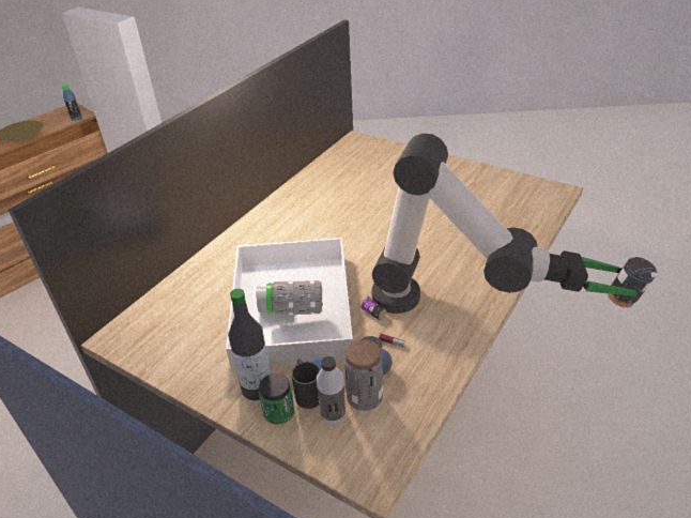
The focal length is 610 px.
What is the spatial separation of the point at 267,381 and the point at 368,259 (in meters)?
0.58

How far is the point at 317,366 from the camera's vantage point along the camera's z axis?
1.36 meters

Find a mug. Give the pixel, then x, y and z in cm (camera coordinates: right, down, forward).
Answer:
[305,391], at (-8.8, 29.1, 133.5)

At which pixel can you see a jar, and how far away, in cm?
(364,375), 127.9 cm

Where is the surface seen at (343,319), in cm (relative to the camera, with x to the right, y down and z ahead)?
(-0.4, 15.9, 158.8)

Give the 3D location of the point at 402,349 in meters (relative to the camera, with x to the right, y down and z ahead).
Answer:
(0.142, 0.224, 1.501)

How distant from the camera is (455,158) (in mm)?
2208

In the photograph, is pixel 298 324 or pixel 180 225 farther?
pixel 180 225

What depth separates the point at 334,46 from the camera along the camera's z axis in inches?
83.95

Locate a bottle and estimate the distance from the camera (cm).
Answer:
[247, 347], 128.6 cm

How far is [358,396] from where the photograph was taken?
1327 millimetres

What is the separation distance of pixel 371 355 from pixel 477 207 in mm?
392

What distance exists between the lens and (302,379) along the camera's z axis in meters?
1.40

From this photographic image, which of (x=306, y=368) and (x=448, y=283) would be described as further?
(x=448, y=283)

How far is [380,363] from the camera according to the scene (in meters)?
1.29

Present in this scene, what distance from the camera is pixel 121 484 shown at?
1247mm

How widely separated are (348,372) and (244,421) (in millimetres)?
267

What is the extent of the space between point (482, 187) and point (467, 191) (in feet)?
2.48

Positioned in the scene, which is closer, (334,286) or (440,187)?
(440,187)

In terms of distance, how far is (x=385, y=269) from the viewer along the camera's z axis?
5.000 feet
